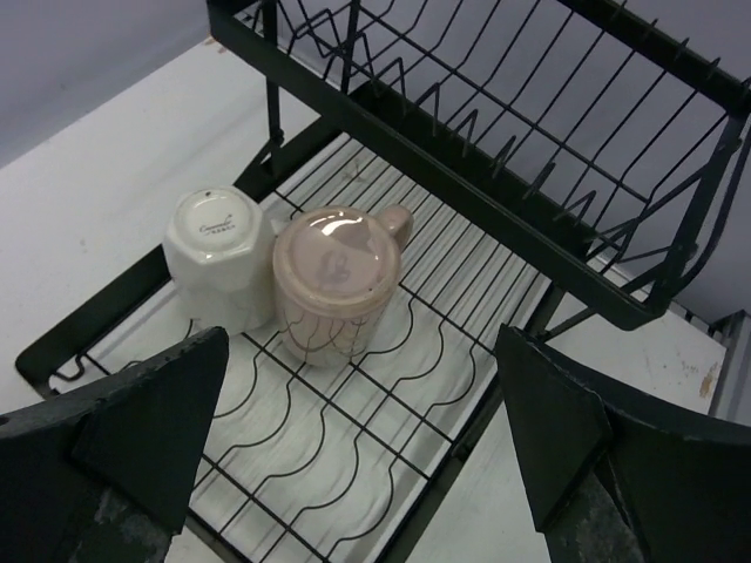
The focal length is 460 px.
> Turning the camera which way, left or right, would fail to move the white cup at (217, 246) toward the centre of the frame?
right
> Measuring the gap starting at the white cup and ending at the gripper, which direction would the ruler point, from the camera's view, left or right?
right
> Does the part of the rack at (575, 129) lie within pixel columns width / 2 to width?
yes
